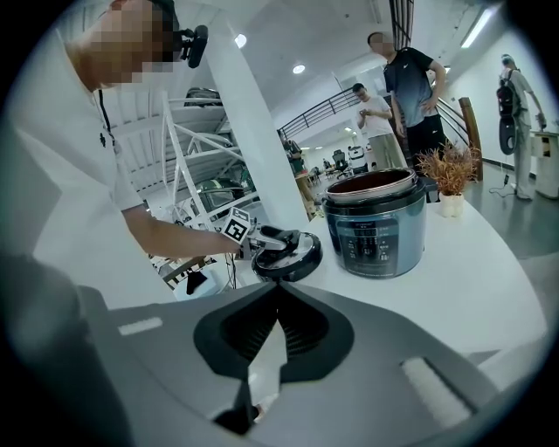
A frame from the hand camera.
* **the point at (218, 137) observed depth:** 1005 millimetres
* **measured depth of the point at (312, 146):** 6192 millimetres
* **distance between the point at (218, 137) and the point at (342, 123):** 6069 millimetres
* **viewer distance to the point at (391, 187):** 180 millimetres
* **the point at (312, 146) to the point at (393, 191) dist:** 7234 millimetres
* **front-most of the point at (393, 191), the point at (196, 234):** the point at (393, 191)
